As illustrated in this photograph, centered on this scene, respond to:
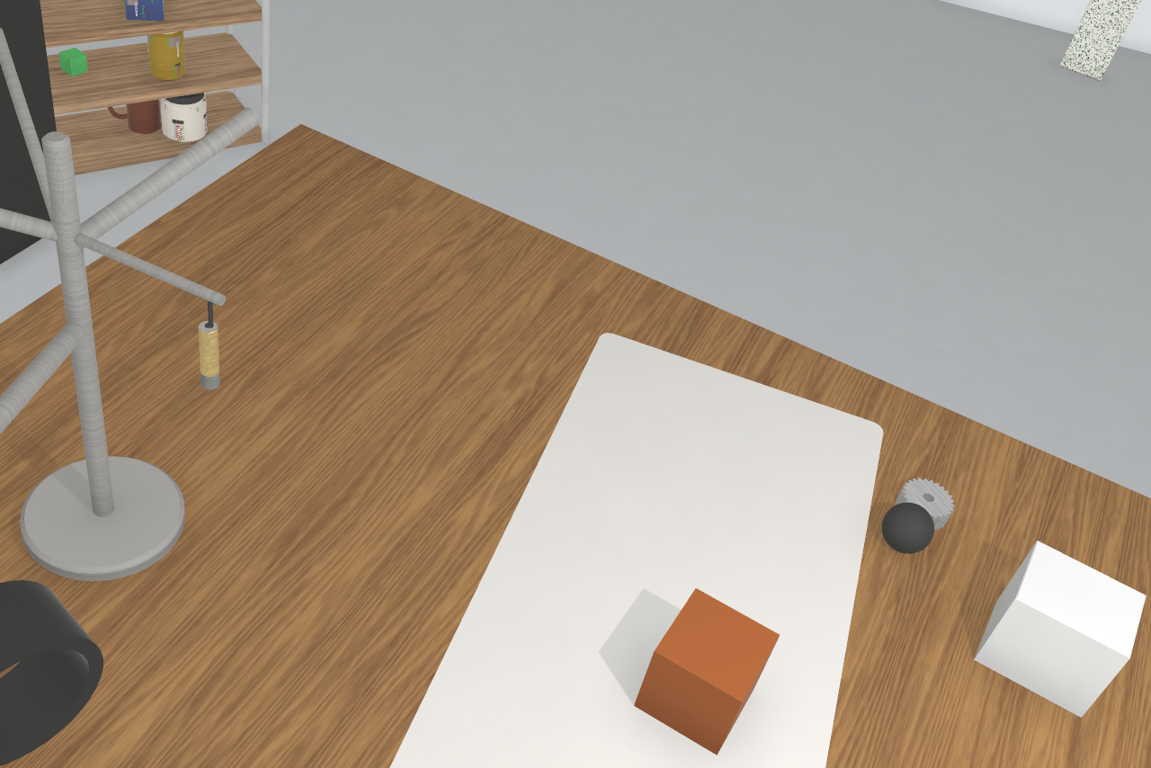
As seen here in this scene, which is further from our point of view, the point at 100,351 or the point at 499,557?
the point at 100,351

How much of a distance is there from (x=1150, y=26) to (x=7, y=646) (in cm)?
391.7

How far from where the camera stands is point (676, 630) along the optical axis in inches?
31.00

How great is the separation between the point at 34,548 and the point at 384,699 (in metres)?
0.254

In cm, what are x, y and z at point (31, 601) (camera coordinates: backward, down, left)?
(-66.2, 11.8, 29.5)

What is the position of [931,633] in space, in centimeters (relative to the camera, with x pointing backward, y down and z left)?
(-90.5, 18.5, -26.4)

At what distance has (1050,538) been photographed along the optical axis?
100.2cm

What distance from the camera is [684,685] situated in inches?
30.53

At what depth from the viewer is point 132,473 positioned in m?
0.867

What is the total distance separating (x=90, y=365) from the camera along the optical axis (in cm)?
74.3

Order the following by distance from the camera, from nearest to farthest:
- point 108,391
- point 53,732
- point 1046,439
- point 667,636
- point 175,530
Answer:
point 53,732 < point 667,636 < point 175,530 < point 108,391 < point 1046,439

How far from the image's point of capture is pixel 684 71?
3.166 m

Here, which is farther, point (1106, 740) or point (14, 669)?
point (1106, 740)

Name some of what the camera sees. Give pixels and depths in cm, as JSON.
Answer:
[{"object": "cube", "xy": [705, 670], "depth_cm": 76.9}, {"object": "battery", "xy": [209, 355], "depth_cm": 68.5}]

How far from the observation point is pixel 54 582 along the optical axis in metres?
0.806

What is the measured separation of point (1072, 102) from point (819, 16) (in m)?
0.751

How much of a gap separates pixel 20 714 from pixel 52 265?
167.5 centimetres

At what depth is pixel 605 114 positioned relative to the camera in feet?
9.622
